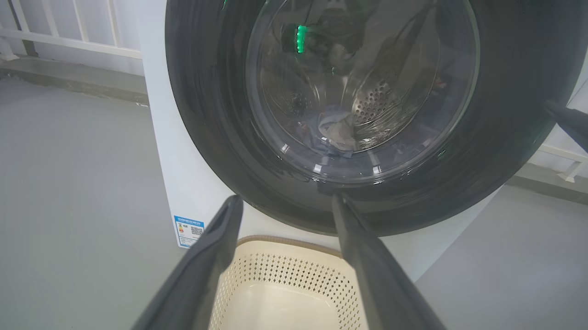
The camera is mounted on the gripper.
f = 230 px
Input: Could you estimate how far the spot at pixel [281, 206] is from the camera?
Output: The distance between the camera and the spot at pixel [281, 206] comes out to 371 millimetres.
Input: Distance between the spot at pixel [44, 206] and the spot at pixel [281, 206] please
Output: The vector from the spot at pixel [44, 206] to the spot at pixel [281, 206] has a length of 658 millimetres.
Input: Find the depth of the spot at pixel [443, 277].
Output: In this image, the depth of the spot at pixel [443, 277] is roughly 587 millimetres.
Input: distance between the spot at pixel [443, 277] and the spot at pixel [472, 48]?
Output: In the real scene, the spot at pixel [443, 277] and the spot at pixel [472, 48] are separated by 595 millimetres, point to point.
Input: In this image, which is closer: the spot at pixel [201, 126] or the spot at pixel [472, 48]?
Output: Comparing the spot at pixel [201, 126] with the spot at pixel [472, 48], the nearer to the camera is the spot at pixel [472, 48].
Input: Tell me the distance from the viewpoint to the spot at pixel [534, 13].
Output: Along the camera's viewing axis, the spot at pixel [534, 13] is 201 millimetres out.
